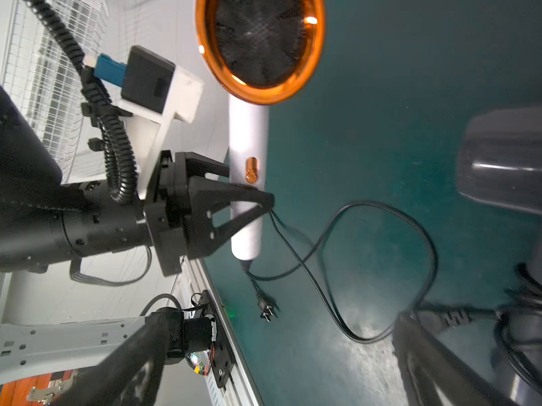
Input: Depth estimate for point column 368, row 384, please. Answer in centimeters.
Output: 25.5 centimeters
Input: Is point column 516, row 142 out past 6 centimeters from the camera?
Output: Yes
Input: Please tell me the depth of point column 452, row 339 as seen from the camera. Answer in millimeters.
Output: 206 millimeters
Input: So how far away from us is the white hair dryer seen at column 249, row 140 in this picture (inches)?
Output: 7.7 inches
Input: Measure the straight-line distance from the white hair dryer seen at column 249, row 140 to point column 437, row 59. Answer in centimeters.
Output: 25.3 centimeters
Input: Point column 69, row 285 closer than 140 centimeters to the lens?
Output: Yes
